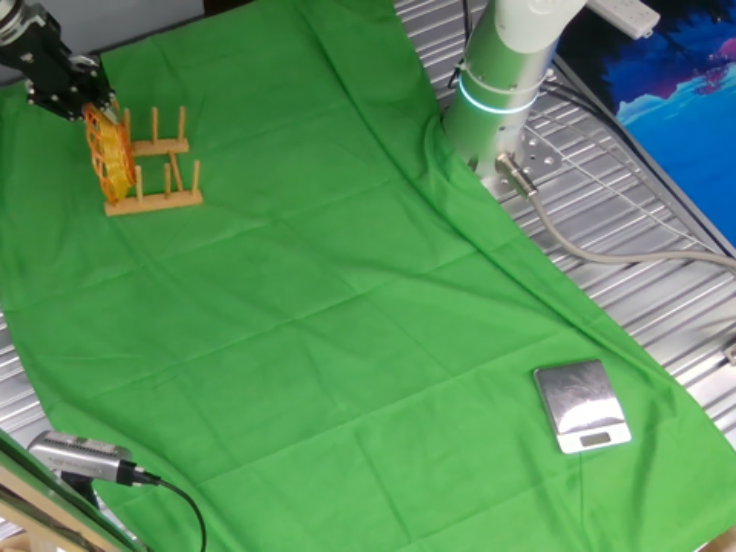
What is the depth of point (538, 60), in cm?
99.2
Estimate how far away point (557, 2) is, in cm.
89.1
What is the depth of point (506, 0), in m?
0.896
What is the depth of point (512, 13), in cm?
91.0
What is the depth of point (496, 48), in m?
0.982
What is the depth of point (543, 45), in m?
0.964
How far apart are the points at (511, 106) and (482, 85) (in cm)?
5.9
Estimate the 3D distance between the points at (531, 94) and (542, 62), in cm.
7.0
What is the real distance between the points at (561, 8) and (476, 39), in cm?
14.1
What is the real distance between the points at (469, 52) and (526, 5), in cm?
15.1
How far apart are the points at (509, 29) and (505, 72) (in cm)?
8.0
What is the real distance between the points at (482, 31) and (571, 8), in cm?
12.9
